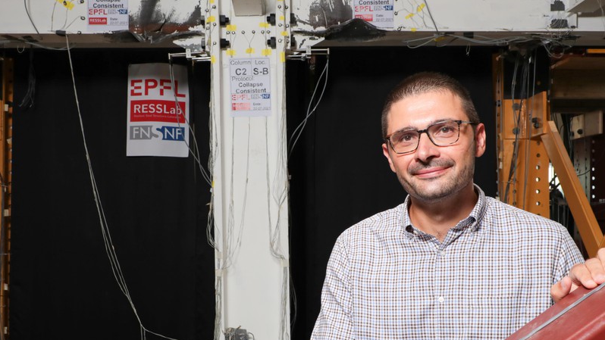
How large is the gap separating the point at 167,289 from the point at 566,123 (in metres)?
3.55

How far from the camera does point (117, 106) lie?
3.22 m

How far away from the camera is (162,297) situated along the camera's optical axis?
10.5 ft

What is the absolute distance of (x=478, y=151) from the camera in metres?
1.35

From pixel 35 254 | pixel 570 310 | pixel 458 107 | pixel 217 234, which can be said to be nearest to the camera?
pixel 570 310

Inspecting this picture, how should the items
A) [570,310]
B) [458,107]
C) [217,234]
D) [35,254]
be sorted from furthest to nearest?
[35,254]
[217,234]
[458,107]
[570,310]

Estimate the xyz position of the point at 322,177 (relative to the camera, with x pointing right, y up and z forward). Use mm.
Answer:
(105, -40, 3206)

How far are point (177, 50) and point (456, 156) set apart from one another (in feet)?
7.55

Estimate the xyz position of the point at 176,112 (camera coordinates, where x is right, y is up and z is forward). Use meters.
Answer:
(-0.67, 0.31, 3.20)

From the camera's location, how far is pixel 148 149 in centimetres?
320

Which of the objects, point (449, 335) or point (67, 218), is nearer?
point (449, 335)

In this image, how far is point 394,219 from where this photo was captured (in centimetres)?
143

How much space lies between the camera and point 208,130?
10.5 ft

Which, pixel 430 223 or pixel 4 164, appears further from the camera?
pixel 4 164

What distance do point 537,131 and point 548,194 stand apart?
34 cm

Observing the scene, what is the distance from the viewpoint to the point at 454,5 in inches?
111

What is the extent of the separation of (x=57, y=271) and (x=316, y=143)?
60.7 inches

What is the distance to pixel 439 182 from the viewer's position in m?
1.24

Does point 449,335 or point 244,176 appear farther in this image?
point 244,176

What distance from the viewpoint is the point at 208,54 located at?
2.79 m

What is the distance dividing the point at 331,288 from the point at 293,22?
171 centimetres

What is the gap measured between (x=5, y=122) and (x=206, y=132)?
3.70 ft

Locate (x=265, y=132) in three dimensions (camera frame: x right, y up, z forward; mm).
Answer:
(-169, 170, 2769)
